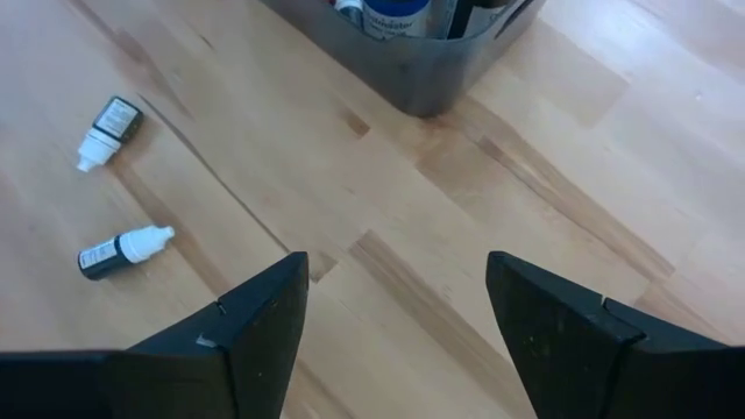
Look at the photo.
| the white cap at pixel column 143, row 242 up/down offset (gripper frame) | down by 34 mm |
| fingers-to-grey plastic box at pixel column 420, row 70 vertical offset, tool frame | up by 53 mm |
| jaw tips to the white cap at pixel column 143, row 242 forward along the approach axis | 89 mm |
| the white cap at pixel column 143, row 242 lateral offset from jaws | left by 134 mm |
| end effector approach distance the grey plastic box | 94 mm |
